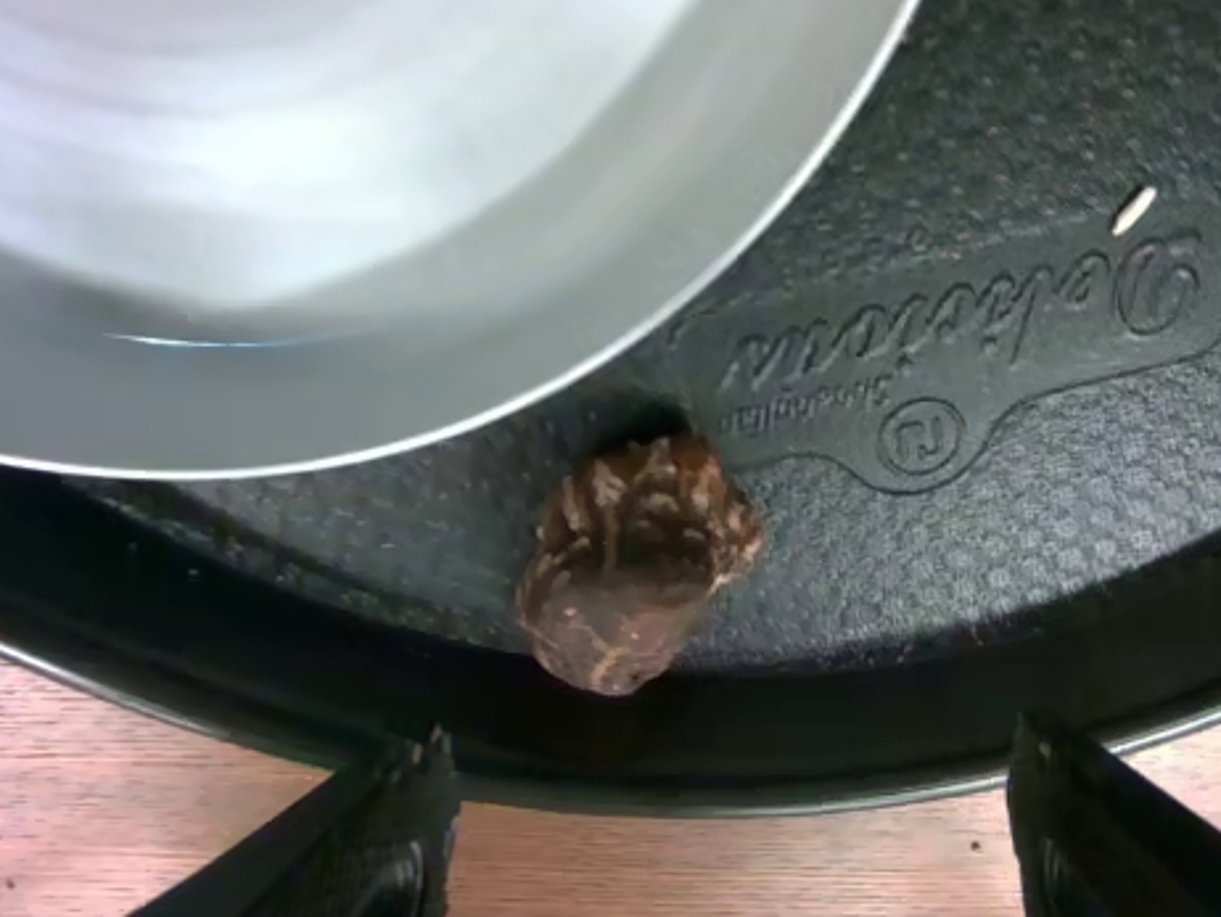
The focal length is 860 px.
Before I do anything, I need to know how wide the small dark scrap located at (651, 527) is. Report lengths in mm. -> 40 mm or so.
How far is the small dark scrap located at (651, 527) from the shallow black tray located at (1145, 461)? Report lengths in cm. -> Around 8.5 cm.
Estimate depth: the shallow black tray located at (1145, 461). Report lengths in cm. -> Roughly 14.6 cm from the viewpoint.
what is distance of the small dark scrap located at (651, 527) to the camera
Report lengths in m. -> Depth: 0.127 m.
